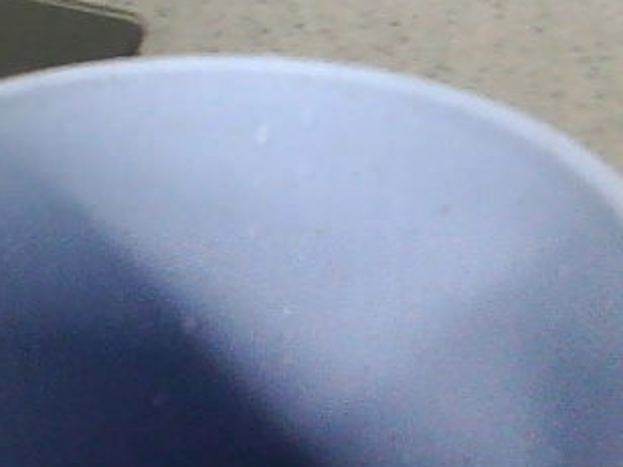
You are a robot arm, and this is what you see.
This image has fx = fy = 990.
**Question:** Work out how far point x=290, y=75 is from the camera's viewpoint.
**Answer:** 11 cm.

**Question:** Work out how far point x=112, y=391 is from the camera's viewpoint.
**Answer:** 12 cm.

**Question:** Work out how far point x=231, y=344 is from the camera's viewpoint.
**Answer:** 12 cm.

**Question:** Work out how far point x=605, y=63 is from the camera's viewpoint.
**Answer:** 30 cm.

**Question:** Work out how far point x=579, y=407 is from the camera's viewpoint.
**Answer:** 9 cm.

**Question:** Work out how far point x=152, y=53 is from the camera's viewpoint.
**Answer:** 28 cm.

